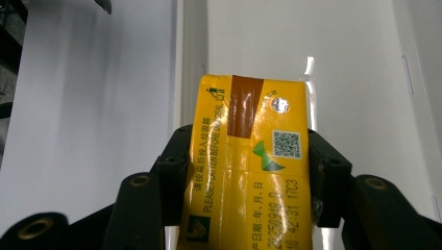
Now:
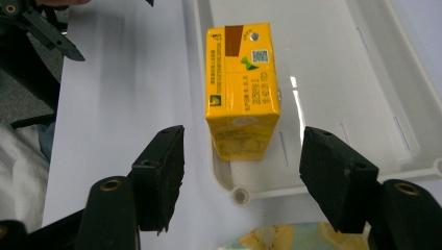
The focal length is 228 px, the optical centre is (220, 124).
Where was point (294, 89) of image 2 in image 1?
hidden
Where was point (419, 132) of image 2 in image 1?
out of view
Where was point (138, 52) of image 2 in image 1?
[110, 61]
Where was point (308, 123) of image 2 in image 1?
hidden
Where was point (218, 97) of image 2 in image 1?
moved
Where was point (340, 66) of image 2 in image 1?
[369, 109]
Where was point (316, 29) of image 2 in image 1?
[345, 51]
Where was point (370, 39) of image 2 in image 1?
[419, 74]
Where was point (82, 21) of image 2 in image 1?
[46, 10]
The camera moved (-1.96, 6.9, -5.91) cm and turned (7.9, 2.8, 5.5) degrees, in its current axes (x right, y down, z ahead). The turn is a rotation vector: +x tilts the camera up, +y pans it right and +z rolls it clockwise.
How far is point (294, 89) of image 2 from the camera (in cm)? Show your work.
In image 1: hidden, so can't triangulate
Depth ≈ 24.8 cm
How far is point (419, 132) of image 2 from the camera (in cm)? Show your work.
In image 1: out of view, so can't triangulate
Depth ≈ 21.3 cm
